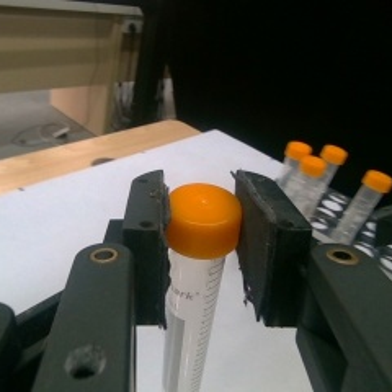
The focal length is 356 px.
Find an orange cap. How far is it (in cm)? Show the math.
Pixel: (201, 221)
Opposite edges: (204, 183), (204, 259)
Span in the image = 259 - 183 = 76 px
Actual span: about 1.9 cm
Distance from the camera = focal length * actual span / span in the image = 356 * 1.9 / 76 = 8.9 cm
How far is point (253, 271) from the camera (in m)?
0.08
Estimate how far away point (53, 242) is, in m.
0.35
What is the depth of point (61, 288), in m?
0.31
